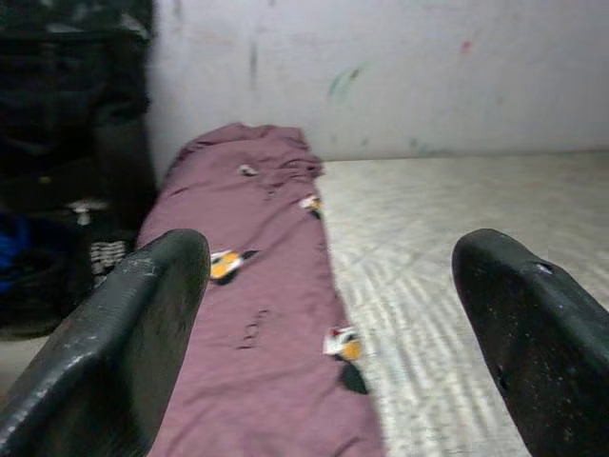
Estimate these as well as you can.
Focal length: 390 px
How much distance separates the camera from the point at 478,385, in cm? approx. 52.8 centimeters
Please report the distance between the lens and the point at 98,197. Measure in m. approx. 1.029 meters
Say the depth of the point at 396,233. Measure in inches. approx. 35.6 inches
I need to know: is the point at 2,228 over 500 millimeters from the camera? yes
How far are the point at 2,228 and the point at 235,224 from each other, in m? approx. 0.738 meters
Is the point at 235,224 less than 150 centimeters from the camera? yes
